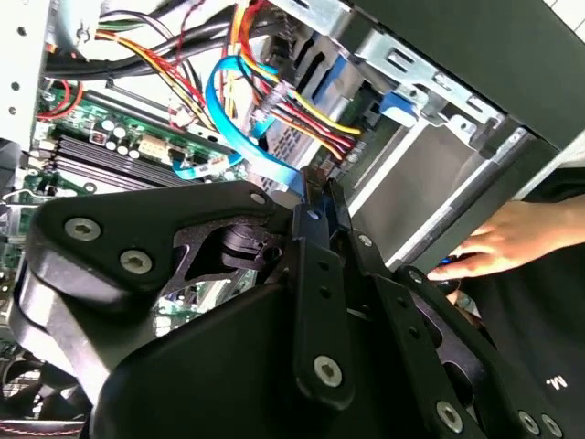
What distance separates the surface at (377, 158) from the camera?
Answer: Approx. 18.8 cm
What distance separates the surface at (324, 133) from the camera?
Answer: Approx. 16.4 cm
What distance separates the surface at (164, 255) from the camera?
Answer: Approx. 7.5 cm
What distance separates the surface at (143, 92) from the camera?
Answer: Approx. 28.4 cm
What distance separates the surface at (259, 378) from the camera?
Answer: Approx. 6.6 cm
What distance separates the surface at (28, 126) from the camera?
Answer: Approx. 13.6 cm
